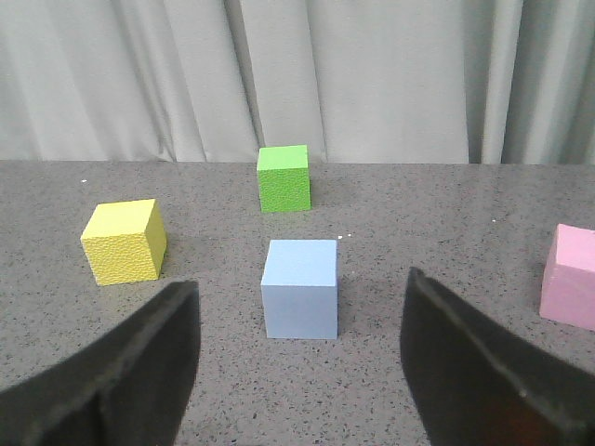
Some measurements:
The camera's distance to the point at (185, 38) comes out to 592mm.
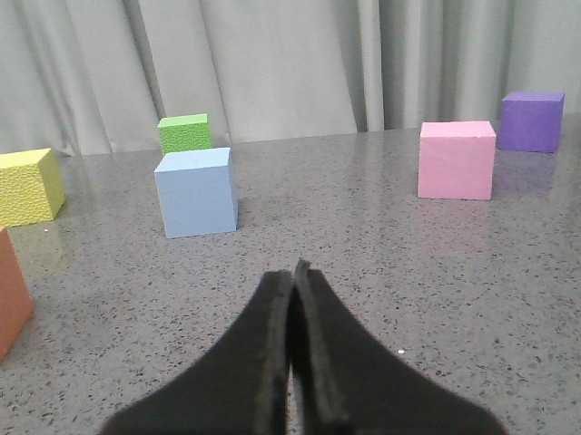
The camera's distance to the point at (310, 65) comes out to 658mm.
